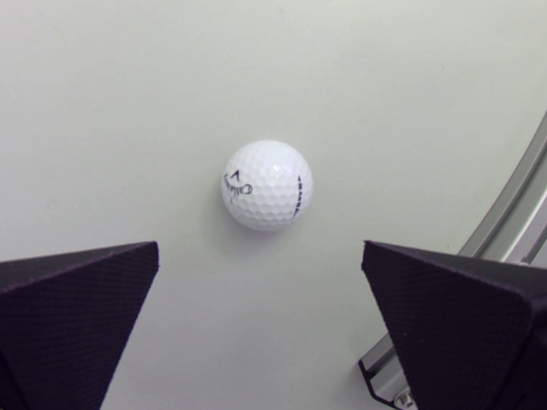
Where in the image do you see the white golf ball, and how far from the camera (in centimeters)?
(267, 184), 14.4 centimeters

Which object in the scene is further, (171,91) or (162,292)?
(162,292)

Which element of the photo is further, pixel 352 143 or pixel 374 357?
pixel 374 357

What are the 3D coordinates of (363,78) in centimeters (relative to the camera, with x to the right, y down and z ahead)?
(5.0, -6.8, 17.4)

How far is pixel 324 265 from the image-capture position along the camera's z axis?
0.20m

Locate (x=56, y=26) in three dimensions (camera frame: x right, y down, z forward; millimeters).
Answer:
(-136, -107, 161)

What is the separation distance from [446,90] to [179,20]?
0.16 meters

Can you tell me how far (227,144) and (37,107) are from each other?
126 mm

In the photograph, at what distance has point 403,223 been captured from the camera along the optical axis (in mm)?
194

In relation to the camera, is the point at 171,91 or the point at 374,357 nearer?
the point at 171,91

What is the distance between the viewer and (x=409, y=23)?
0.549ft

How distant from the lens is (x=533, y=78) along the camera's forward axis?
6.90 inches

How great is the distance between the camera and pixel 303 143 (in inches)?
7.15

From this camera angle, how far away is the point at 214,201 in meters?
0.19

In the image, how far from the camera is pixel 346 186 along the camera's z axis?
7.39 inches

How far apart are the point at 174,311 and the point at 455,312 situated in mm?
176

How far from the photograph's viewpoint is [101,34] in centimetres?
16.4

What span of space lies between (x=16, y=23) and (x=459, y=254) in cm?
33.1
